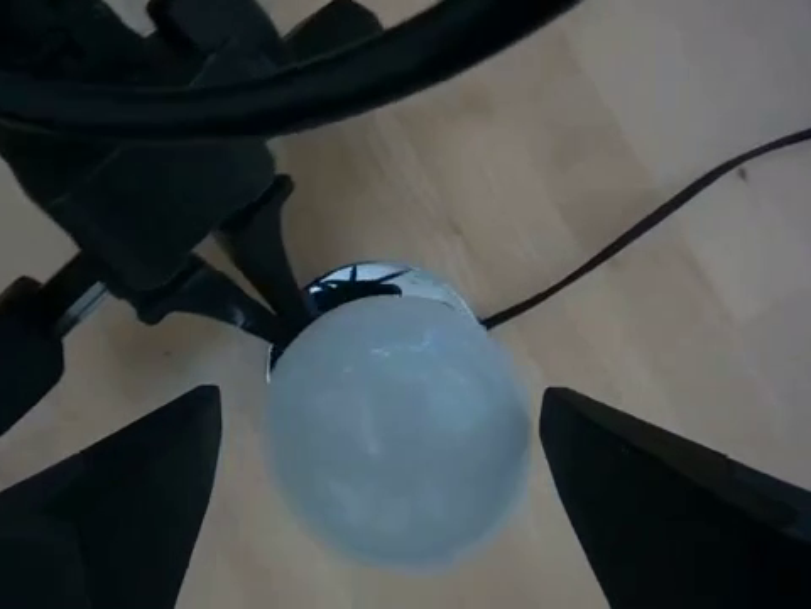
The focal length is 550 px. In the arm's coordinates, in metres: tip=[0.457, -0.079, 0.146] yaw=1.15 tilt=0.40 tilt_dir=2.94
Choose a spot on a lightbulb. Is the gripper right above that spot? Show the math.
Lightbulb: at (397, 423)
Where the gripper would land: (381, 400)
Offset right in the picture ≈ 0.003 m
Offset up in the picture ≈ -0.004 m
Picture right, in the arm's axes = (cos(yaw), sin(yaw)) = (cos(1.15), sin(1.15)) = (0.408, 0.913)
Picture up, in the arm's axes = (-sin(yaw), cos(yaw)) = (-0.913, 0.408)
Move = offset right · picture right + offset up · picture up = 0.003 · (0.408, 0.913) + (-0.004) · (-0.913, 0.408) = (0.005, 0.001) m
Goal = tip + move = (0.457, -0.079) + (0.005, 0.001) = (0.462, -0.078) m
Distance to move = √(0.005² + 0.001²) = 0.005 m
Lined up (within 0.02 m)? 0.005 < 0.02, so yes
